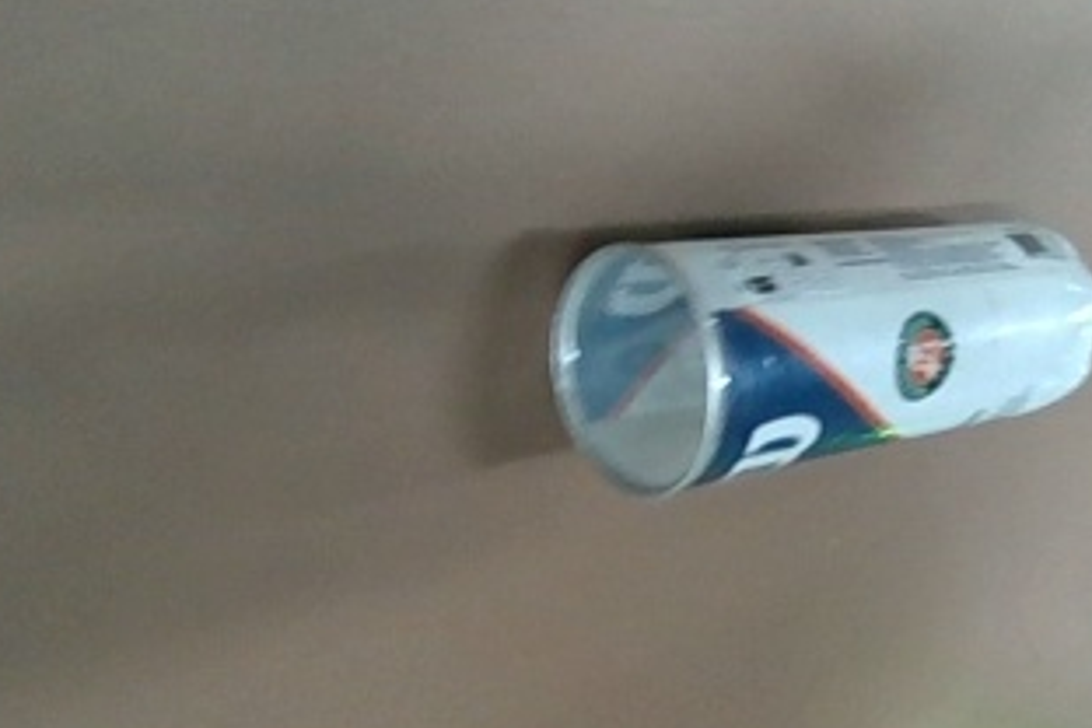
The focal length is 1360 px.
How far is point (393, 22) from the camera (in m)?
0.348
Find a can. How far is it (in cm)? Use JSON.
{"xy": [736, 355], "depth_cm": 38.9}
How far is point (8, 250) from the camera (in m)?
0.308
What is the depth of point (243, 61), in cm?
32.6
